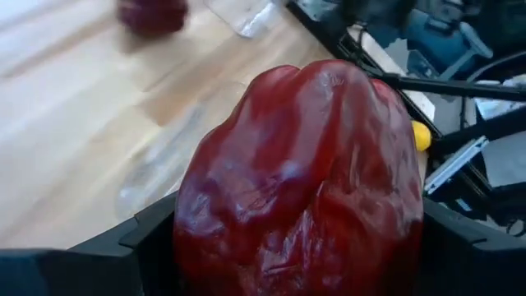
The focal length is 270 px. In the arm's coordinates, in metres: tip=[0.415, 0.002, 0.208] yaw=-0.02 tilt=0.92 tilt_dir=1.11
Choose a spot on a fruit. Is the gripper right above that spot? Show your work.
Fruit: at (305, 181)
Spot straight below the gripper: (289, 196)
Offset right in the picture ≈ -0.021 m (as if seen from straight overhead; perspective puts the point's pixel right of the landing spot)
Offset up in the picture ≈ -0.008 m (as if seen from straight overhead; perspective puts the point's pixel above the landing spot)
Picture right, in the arm's axes = (cos(yaw), sin(yaw)) = (cos(-0.02), sin(-0.02)) = (1.000, -0.020)
Picture up, in the arm's axes = (-sin(yaw), cos(yaw)) = (0.020, 1.000)
Move = offset right * picture right + offset up * picture up = -0.021 * (1.000, -0.020) + (-0.008) * (0.020, 1.000) = (-0.021, -0.008) m
New position = tip + move = (0.415, 0.002) + (-0.021, -0.008) = (0.394, -0.006) m
Distance to move = sqrt((-0.021)^2 + (-0.008)^2) = 0.022 m
Lined up (within 0.02 m)? 0.022 >= 0.02, so no
